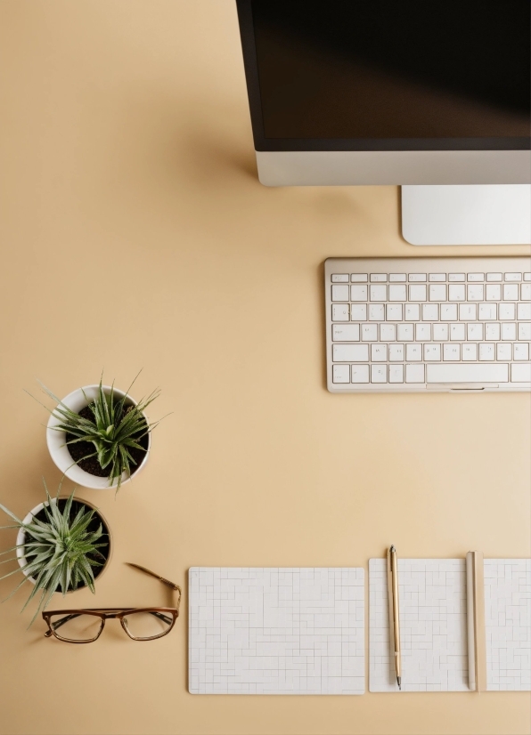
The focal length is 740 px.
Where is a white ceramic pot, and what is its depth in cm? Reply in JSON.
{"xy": [63, 450], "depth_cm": 72.2}
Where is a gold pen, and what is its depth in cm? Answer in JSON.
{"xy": [393, 610], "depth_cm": 74.7}
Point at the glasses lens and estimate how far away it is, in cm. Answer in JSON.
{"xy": [76, 626], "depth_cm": 76.2}
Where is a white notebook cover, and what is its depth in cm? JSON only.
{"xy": [277, 631], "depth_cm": 75.6}
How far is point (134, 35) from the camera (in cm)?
77.5
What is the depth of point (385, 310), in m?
0.760
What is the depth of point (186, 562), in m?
0.763
